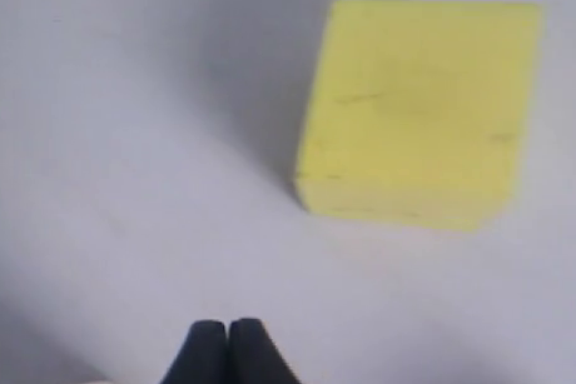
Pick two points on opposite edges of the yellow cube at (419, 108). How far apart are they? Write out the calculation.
True size ~ 5.9 cm
Opposite edges: (311, 94), (524, 122)
Apparent size = sqrt((524 - 311)**2 + (122 - 94)**2) = 215 px
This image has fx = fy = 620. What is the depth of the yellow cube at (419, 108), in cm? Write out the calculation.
Depth = focal length * true size / apparent size = 620 * 5.9 / 215 = 17.0 cm
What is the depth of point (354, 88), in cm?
18.3
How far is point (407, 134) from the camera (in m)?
0.177
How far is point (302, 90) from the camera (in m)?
0.250
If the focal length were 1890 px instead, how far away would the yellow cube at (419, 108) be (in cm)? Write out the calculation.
Depth = focal length * true size / apparent size = 1890 * 5.9 / 215 = 51.9 cm
